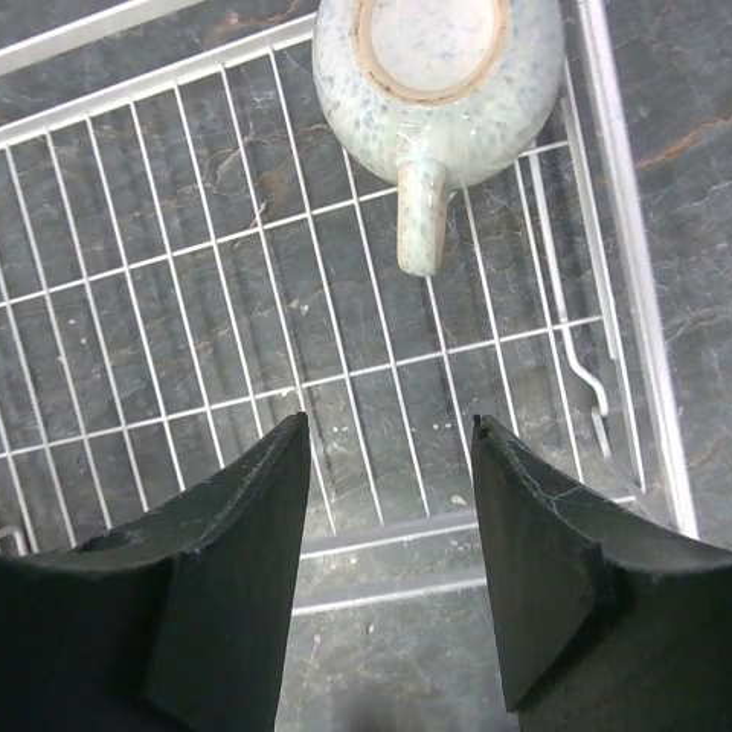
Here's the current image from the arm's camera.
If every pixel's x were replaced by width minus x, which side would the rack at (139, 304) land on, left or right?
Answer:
right
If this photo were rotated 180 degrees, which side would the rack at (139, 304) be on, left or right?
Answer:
right
